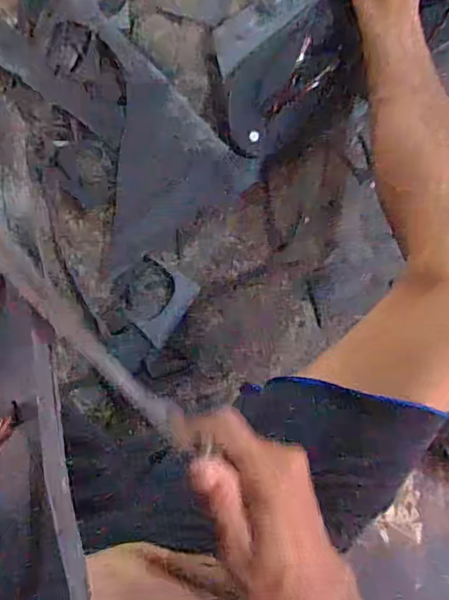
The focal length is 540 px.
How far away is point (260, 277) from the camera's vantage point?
0.70 meters

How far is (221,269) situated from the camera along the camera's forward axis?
2.285ft

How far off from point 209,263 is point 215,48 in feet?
0.85

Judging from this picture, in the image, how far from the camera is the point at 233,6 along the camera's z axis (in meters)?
0.67

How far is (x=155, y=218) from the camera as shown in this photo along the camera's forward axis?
0.67 m

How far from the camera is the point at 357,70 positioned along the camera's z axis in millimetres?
645

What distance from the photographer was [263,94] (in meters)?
0.66

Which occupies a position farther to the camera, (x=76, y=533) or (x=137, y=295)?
(x=137, y=295)

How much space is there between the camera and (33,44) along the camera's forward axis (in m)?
0.64

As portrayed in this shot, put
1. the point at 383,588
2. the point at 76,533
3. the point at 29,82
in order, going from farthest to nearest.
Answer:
the point at 383,588, the point at 29,82, the point at 76,533

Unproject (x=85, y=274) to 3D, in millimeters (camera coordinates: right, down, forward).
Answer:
(-175, -31, 665)

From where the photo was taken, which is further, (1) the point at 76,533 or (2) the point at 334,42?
(2) the point at 334,42

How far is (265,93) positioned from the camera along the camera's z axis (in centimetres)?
65.9

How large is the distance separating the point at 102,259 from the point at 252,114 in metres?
0.26

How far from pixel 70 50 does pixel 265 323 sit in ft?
1.34

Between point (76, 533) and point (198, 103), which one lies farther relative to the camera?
point (198, 103)

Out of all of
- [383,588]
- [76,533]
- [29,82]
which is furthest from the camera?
[383,588]

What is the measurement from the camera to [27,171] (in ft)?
2.11

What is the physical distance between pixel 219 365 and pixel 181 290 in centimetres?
10.8

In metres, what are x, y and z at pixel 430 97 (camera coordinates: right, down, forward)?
(0.207, -0.204, 0.560)

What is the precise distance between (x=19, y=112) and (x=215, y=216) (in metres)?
0.26

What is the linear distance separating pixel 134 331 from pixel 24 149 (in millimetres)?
254

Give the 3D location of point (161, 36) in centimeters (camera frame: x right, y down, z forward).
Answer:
(-7.9, -31.8, 66.1)
